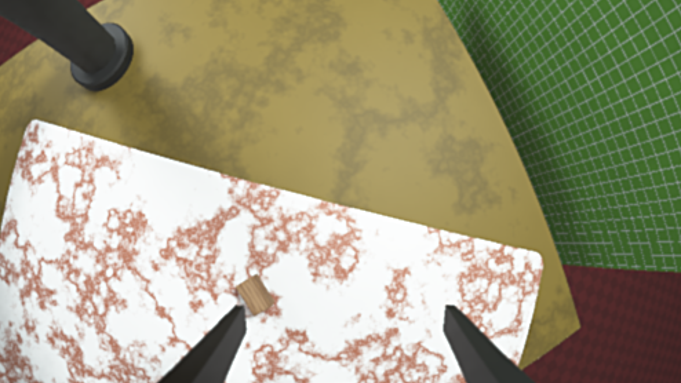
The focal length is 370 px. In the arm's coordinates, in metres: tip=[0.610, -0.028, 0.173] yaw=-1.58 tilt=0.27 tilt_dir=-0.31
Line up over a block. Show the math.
Block: at (255, 295)
Spot straight below the gripper: (324, 264)
Offset right in the image: about -0.068 m
Offset up in the image: about -0.029 m
Image right, in the arm's axes = (cos(yaw), sin(yaw)) = (cos(-1.58), sin(-1.58)) = (-0.009, -1.000)
Image up, in the arm's axes = (-sin(yaw), cos(yaw)) = (1.000, -0.009)
Move = offset right * image right + offset up * image up = -0.068 * (-0.009, -1.000) + (-0.029) * (1.000, -0.009) = (-0.028, 0.068) m
New position = tip + move = (0.610, -0.028) + (-0.028, 0.068) = (0.582, 0.040) m
Distance to move = sqrt((-0.028)^2 + 0.068^2) = 0.074 m
Lined up before the move (within 0.02 m)? 0.074 >= 0.02, so no
